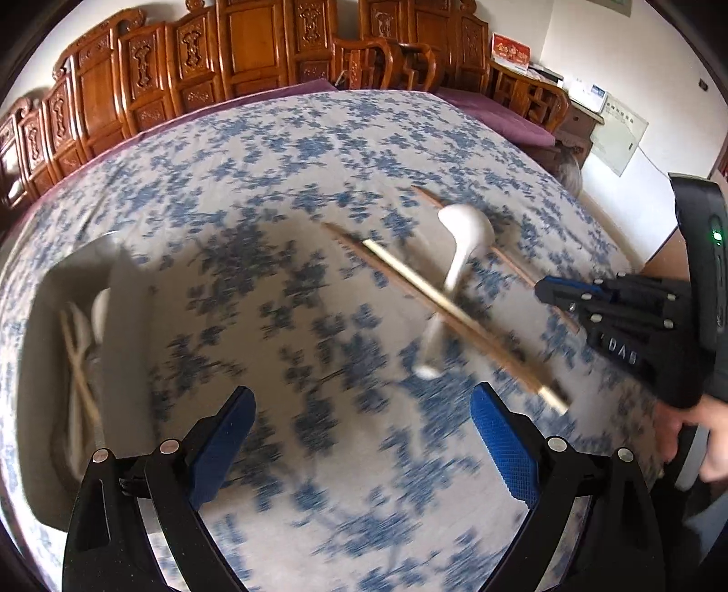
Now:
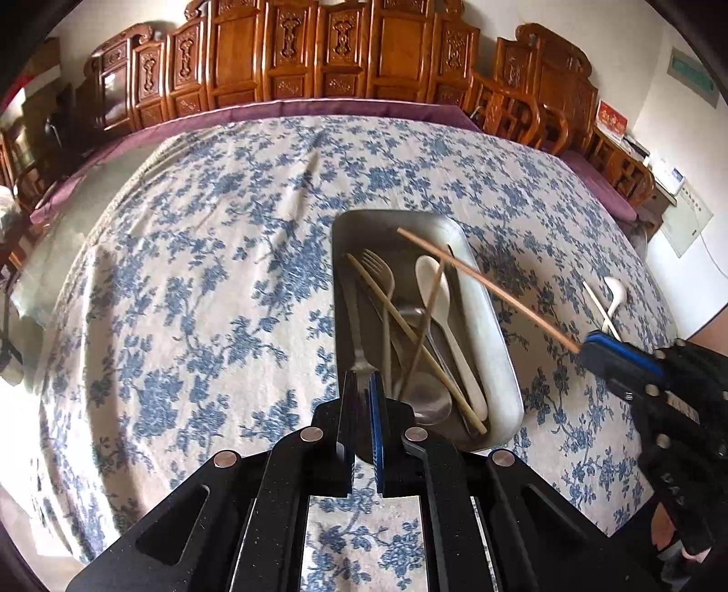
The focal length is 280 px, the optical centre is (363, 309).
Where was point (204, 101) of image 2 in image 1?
[82, 155]
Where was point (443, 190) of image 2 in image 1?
[202, 180]
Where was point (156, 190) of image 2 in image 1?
[12, 277]
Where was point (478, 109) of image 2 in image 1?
[343, 73]
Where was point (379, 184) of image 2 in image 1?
[137, 206]
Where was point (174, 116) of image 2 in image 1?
[61, 177]
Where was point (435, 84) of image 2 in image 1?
[295, 63]
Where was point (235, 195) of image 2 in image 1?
[42, 267]
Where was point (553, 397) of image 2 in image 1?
[294, 465]
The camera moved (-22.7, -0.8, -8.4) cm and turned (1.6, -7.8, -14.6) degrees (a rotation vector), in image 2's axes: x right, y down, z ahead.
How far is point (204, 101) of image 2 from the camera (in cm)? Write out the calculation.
In image 1: (82, 155)
Lens distortion: too large to triangulate
Depth: about 84.4 cm
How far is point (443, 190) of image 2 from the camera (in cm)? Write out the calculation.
In image 1: (202, 180)
Lens distortion: too large to triangulate
Depth: about 37.6 cm
